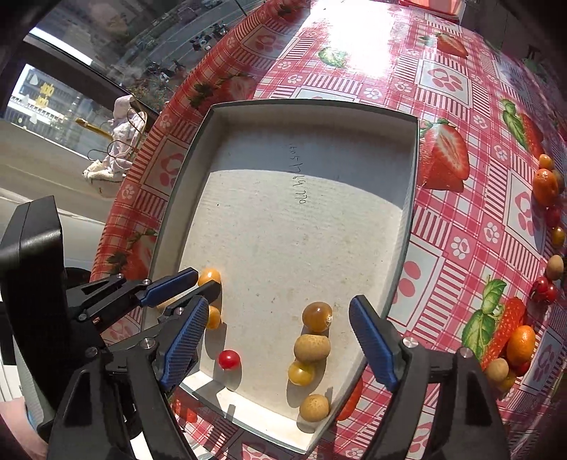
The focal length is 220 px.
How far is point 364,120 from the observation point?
0.153 meters

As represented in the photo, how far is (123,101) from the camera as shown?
503mm

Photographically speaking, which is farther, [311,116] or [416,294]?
[311,116]

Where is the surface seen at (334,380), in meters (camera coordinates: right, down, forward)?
(0.047, 0.116, 0.151)

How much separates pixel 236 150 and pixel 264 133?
1.40 inches

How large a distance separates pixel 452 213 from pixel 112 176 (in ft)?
2.413

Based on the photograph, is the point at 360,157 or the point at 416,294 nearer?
the point at 416,294

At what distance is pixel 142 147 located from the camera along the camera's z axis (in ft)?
0.628

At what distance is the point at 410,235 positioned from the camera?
0.149 metres

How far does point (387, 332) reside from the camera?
0.078 m

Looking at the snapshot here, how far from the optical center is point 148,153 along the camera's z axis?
206mm

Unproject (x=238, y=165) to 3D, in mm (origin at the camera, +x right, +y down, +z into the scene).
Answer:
(-40, -78, 211)

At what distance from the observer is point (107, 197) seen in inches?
25.24

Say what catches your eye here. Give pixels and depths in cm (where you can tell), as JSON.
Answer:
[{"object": "brown-amber fruit", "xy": [316, 315], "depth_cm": 14.7}, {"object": "tan fruit", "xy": [312, 348], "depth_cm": 14.0}, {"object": "red cherry tomato", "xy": [228, 358], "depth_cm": 17.0}, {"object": "yellow fruit", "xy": [301, 372], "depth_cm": 14.5}, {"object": "orange fruit", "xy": [520, 345]}, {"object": "shallow white tray", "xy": [407, 219], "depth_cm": 12.4}]

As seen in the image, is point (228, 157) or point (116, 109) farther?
point (116, 109)

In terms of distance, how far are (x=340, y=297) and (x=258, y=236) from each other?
8.6 centimetres

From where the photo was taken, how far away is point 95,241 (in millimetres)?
805

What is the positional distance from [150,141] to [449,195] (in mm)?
307
